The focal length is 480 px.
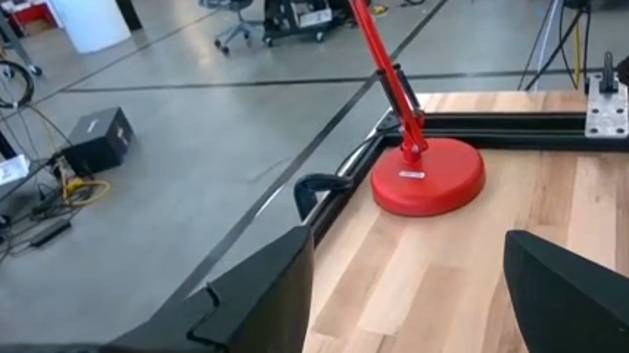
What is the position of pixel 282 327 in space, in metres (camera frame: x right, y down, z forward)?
(-0.005, 0.026, 0.083)

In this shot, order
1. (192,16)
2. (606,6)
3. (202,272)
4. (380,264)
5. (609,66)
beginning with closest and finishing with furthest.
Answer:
(380,264)
(609,66)
(202,272)
(606,6)
(192,16)

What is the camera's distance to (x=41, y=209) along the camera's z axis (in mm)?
2804

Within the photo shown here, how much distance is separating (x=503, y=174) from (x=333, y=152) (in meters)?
1.917

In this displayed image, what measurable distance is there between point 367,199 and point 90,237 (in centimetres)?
217.3

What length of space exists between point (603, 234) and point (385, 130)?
13.71 inches

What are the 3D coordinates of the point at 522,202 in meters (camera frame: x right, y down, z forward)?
(0.242, 0.030, 0.532)

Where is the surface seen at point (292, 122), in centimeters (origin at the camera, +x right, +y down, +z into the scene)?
(-12.5, -32.7, 291.8)

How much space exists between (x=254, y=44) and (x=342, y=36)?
0.905 m

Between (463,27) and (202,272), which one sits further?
(463,27)

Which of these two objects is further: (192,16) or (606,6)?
(192,16)

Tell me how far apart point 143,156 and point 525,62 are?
2413mm

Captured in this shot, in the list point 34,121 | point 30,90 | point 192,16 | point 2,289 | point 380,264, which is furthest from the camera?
point 192,16

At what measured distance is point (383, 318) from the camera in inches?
17.88

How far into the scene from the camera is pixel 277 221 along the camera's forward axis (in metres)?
2.112

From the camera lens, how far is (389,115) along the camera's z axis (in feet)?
2.474

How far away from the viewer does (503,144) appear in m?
0.627

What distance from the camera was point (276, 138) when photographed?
9.191 ft

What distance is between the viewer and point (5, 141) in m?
3.061

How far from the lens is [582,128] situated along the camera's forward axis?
1.981ft

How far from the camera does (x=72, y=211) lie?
2.717 meters

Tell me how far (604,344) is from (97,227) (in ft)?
8.834
